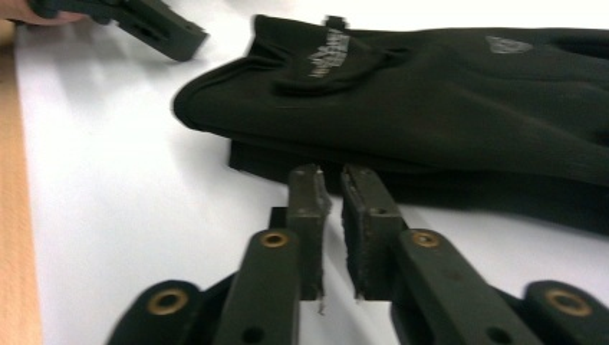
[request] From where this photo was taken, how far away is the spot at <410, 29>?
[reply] Roughly 0.193 metres
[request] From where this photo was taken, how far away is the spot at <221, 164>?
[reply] Roughly 0.143 metres
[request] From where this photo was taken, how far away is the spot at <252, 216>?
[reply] Roughly 0.129 metres
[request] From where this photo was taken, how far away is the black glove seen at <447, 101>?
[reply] Roughly 0.098 metres
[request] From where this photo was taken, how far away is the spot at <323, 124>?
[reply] Roughly 0.094 metres
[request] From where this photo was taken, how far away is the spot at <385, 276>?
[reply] Roughly 0.073 metres
